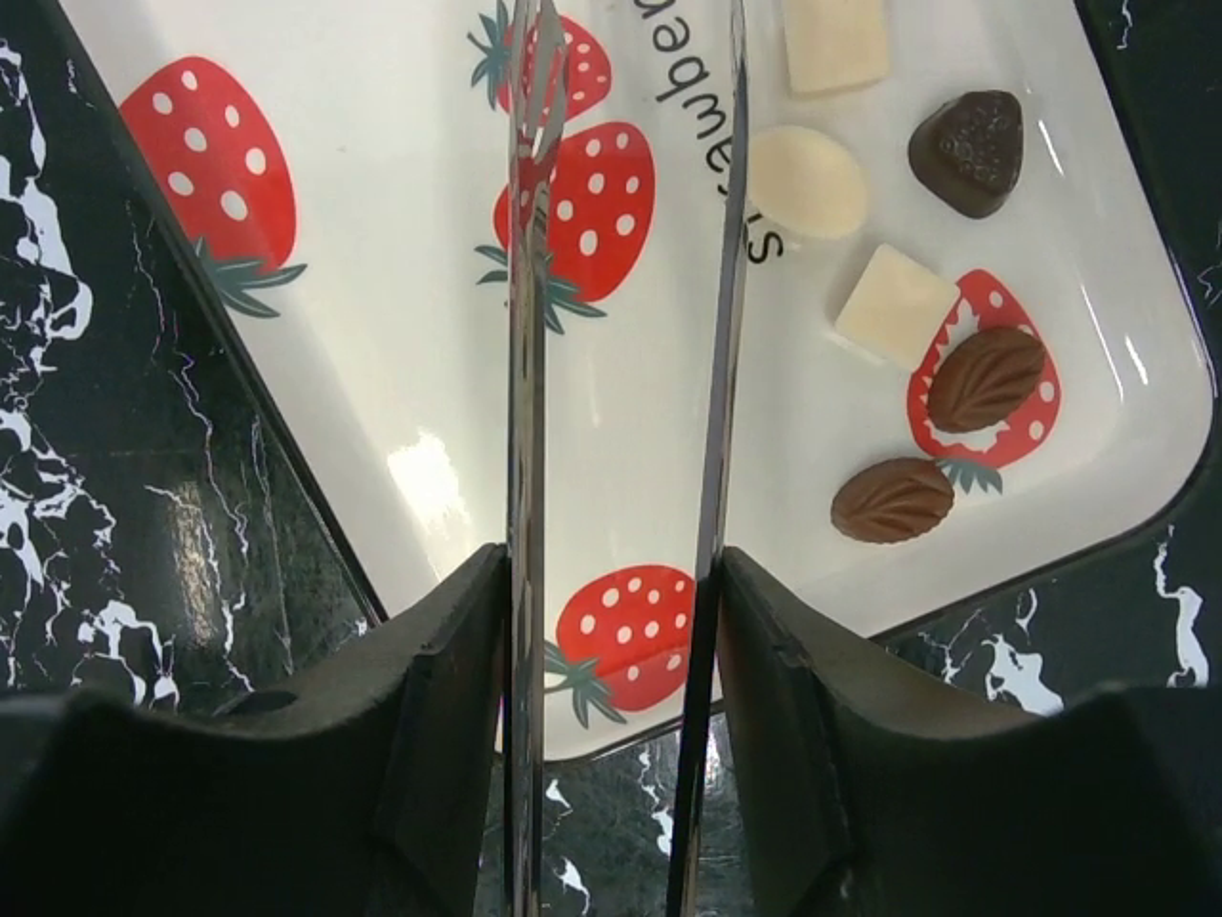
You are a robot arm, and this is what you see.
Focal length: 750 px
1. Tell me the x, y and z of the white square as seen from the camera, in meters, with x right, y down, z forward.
[0.078, -0.045, 0.212]
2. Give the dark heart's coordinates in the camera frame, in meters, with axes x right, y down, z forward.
[0.097, -0.089, 0.208]
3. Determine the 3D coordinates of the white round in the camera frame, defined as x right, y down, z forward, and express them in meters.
[0.056, -0.084, 0.220]
